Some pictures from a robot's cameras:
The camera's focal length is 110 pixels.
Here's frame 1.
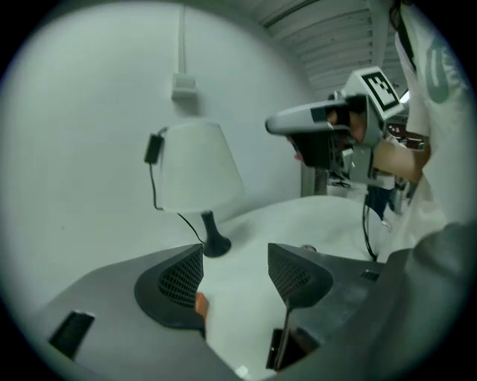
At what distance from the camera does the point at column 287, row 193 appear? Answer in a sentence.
From where the picture was taken, the point at column 287, row 193 is about 86.9 cm away.

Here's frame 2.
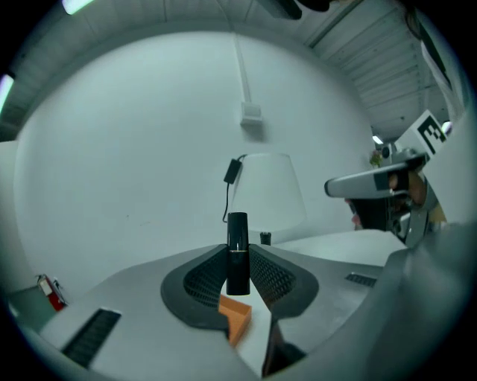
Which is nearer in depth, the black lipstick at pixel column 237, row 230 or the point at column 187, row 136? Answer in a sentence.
In the depth comparison of the black lipstick at pixel column 237, row 230 and the point at column 187, row 136, the closer one is the black lipstick at pixel column 237, row 230.

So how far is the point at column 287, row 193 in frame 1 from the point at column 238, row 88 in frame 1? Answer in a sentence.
The point at column 287, row 193 in frame 1 and the point at column 238, row 88 in frame 1 are 79.9 cm apart.

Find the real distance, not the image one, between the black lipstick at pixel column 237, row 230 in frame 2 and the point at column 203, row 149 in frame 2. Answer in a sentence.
The point at column 203, row 149 in frame 2 lies at a distance from the black lipstick at pixel column 237, row 230 in frame 2 of about 37.2 cm.

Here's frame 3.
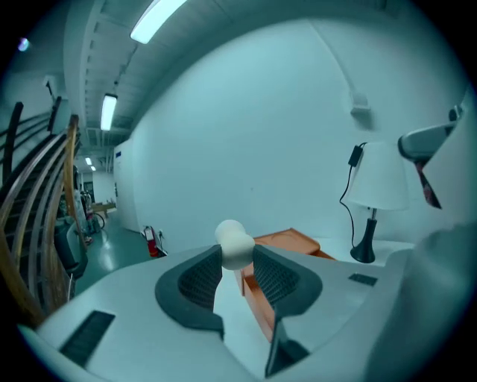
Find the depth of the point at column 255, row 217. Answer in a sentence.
Seen from the camera, the point at column 255, row 217 lies at a depth of 56.7 cm.

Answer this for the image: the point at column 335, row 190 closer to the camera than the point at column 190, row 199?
yes

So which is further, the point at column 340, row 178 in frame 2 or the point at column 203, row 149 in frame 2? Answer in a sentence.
Between the point at column 340, row 178 in frame 2 and the point at column 203, row 149 in frame 2, the one lying at greater depth is the point at column 203, row 149 in frame 2.

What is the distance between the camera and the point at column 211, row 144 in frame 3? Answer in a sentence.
The image puts the point at column 211, row 144 in frame 3 at a depth of 66.4 cm.

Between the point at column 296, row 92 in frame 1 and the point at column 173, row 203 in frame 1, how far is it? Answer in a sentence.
The distance of the point at column 173, row 203 in frame 1 from the point at column 296, row 92 in frame 1 is about 154.9 cm.

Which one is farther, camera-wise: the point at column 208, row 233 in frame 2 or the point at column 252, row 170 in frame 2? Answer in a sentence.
Checking the point at column 208, row 233 in frame 2 against the point at column 252, row 170 in frame 2, the farther from the camera turns out to be the point at column 208, row 233 in frame 2.

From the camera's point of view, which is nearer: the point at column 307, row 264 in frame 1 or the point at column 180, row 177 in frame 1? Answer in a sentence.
The point at column 307, row 264 in frame 1 and the point at column 180, row 177 in frame 1 differ in depth, and the closer of them is the point at column 307, row 264 in frame 1.

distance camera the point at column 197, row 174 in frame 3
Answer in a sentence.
In camera coordinates, the point at column 197, row 174 in frame 3 has a depth of 74.5 cm.

